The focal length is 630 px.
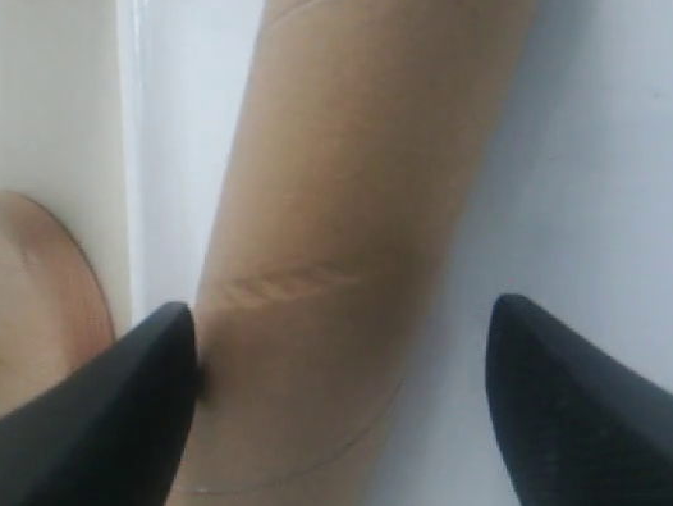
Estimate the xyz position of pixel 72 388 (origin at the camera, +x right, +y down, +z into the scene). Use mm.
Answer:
(-34, 18, 85)

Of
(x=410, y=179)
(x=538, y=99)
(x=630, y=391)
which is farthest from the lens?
(x=538, y=99)

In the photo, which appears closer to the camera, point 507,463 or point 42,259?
point 507,463

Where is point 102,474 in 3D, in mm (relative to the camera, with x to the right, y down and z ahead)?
(-28, 26, 78)

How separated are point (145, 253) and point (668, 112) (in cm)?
15.2

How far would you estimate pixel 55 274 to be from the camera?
0.217m

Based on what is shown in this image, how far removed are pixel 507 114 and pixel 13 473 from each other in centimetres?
11.5

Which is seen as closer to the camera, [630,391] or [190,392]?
[630,391]

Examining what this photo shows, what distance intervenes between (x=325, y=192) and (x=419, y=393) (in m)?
0.077

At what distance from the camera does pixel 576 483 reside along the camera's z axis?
0.086 m

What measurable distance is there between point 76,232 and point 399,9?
171 millimetres

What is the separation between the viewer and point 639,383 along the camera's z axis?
0.087 meters

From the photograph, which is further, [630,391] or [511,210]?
[511,210]

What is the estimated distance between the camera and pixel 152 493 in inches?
3.94

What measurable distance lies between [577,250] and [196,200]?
11.3 centimetres

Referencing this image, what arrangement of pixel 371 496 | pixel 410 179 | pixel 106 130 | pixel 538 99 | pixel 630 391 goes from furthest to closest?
1. pixel 106 130
2. pixel 371 496
3. pixel 538 99
4. pixel 410 179
5. pixel 630 391

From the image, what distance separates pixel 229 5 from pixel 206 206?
0.060m

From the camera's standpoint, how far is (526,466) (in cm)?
10.5

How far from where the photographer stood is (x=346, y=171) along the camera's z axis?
0.342 feet

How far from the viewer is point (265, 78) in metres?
0.109

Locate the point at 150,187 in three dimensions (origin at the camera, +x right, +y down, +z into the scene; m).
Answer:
(-0.059, -0.021, 0.199)

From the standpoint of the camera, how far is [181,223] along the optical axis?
0.651 ft

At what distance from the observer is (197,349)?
120mm
